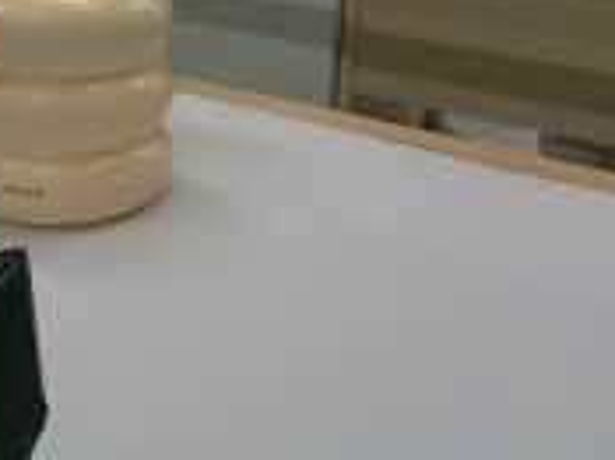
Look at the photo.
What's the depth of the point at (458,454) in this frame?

8.7 inches

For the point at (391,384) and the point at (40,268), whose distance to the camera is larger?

The point at (40,268)

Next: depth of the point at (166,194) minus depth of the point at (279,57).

-49.2 inches

